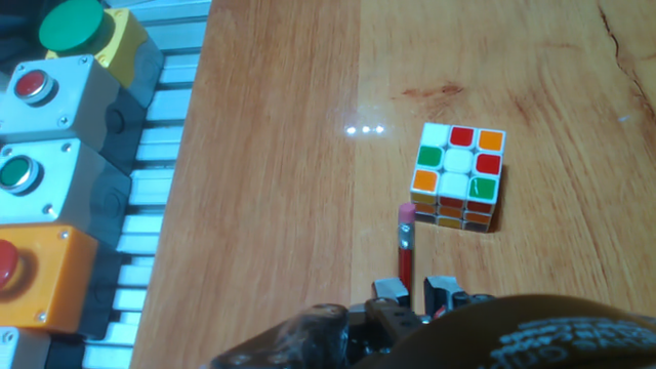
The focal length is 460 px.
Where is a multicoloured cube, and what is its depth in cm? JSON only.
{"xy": [456, 178], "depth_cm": 30.8}
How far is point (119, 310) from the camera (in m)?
0.374
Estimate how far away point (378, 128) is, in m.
0.401
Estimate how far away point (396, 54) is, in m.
0.433
